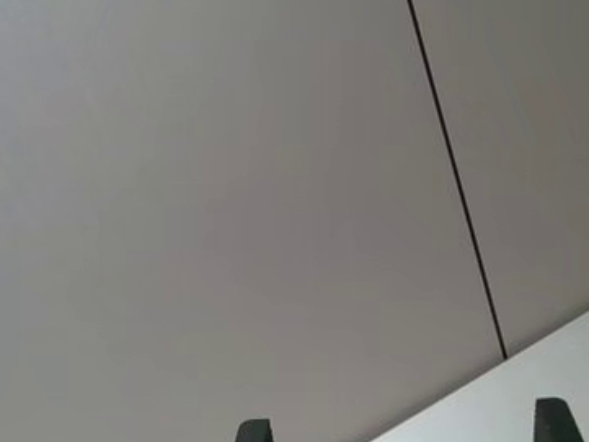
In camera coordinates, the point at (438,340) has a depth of 569 millimetres.
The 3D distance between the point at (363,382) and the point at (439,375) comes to 78 millimetres.
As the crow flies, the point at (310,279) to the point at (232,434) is 135 millimetres.
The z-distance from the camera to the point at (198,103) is 467 millimetres.
